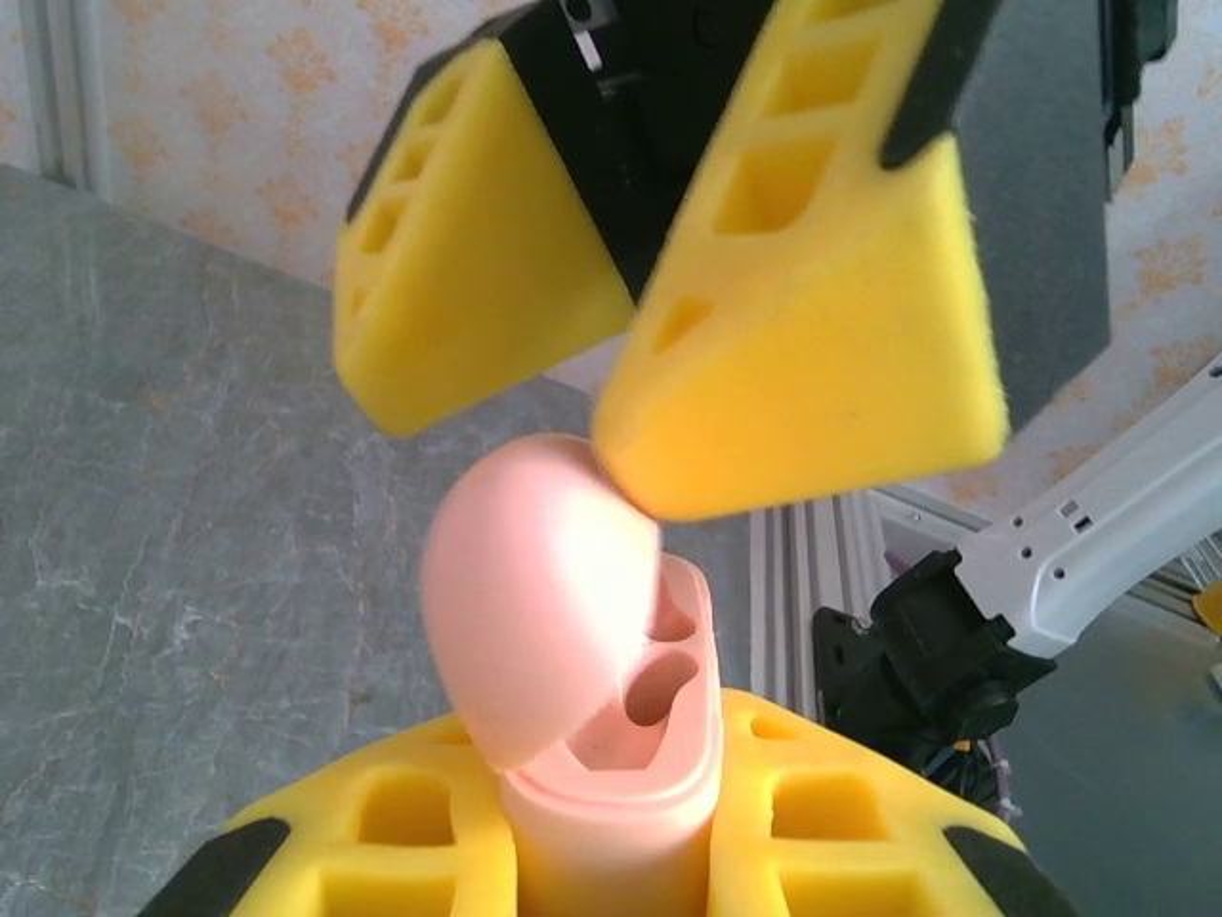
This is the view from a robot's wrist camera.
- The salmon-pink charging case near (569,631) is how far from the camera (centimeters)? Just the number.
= 6.2
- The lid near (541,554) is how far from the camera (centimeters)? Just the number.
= 6.3
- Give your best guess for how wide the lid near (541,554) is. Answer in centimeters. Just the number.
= 2.5
